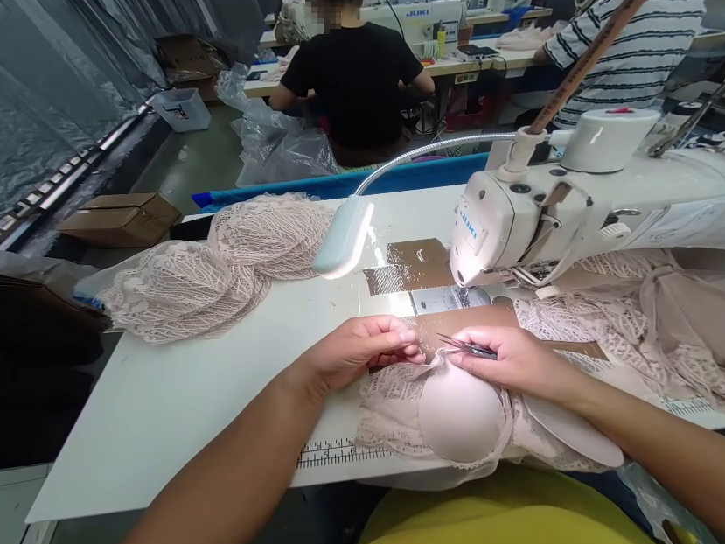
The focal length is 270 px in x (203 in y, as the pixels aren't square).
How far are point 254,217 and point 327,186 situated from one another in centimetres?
27.6

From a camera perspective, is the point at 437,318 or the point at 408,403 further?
the point at 437,318

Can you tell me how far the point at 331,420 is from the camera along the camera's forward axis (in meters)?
0.27

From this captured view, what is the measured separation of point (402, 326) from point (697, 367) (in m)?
0.29

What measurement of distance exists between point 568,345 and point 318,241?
36.9 centimetres

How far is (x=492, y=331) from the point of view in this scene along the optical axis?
0.801 feet

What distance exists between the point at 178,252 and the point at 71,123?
7.120 ft

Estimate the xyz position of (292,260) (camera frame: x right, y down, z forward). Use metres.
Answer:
(-0.098, -0.021, 0.403)

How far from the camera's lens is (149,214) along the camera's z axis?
1.69m

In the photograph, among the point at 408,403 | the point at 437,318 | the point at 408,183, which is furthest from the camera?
the point at 408,183

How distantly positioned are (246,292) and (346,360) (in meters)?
0.20

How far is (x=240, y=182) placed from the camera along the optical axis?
153.0 centimetres

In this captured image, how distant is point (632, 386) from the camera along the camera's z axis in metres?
0.25

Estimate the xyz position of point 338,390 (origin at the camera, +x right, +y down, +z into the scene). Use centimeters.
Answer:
(-2.4, 17.1, 29.4)

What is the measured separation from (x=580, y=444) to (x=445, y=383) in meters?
0.12

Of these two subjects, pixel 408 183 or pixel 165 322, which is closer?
pixel 165 322

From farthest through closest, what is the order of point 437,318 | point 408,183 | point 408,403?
point 408,183
point 437,318
point 408,403

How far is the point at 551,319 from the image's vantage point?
1.015ft

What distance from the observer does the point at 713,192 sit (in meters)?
0.15

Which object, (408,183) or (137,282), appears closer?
(137,282)

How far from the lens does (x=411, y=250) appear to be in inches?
16.61

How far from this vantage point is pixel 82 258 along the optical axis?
5.777ft

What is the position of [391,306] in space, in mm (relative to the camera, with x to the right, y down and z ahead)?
(41, 61, 360)
